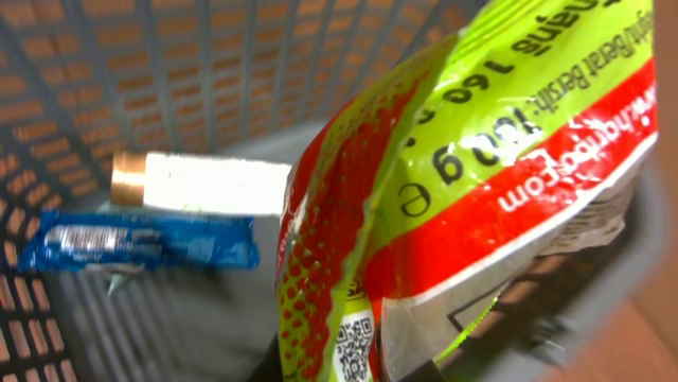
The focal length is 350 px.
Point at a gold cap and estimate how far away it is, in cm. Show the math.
Location: (128, 180)
Opposite edges: (126, 205), (129, 153)
Apparent size = √((129 - 126)² + (205 - 153)²) = 52 px
Physical size ≈ 4.7 cm
Depth = focal length × physical size / apparent size = 350 × 4.7 / 52 = 31.6 cm
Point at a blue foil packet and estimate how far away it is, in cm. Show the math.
Location: (123, 242)
Opposite edges: (138, 271), (139, 214)
Apparent size = √((139 - 138)² + (271 - 214)²) = 57 px
Physical size ≈ 5.2 cm
Depth = focal length × physical size / apparent size = 350 × 5.2 / 57 = 31.9 cm
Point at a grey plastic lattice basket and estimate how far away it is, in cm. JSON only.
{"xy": [201, 75], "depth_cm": 25.7}
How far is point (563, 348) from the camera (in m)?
0.18
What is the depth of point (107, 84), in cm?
21.6
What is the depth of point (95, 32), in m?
0.18
